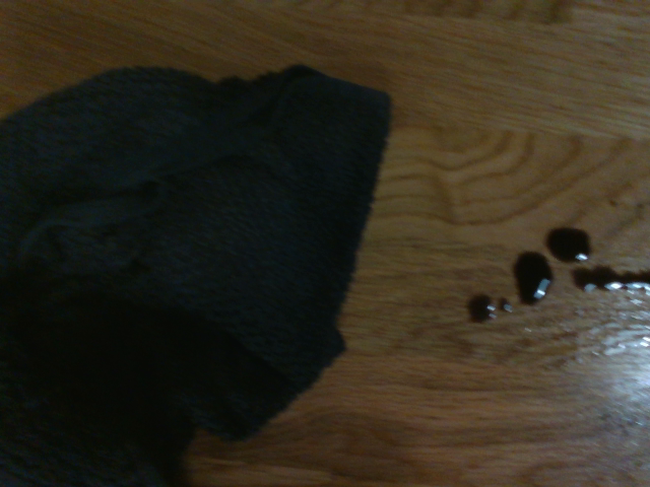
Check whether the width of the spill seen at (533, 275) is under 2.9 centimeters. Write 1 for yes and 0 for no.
1
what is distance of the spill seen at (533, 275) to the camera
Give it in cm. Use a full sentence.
In this image, the depth of the spill seen at (533, 275) is roughly 26 centimeters.
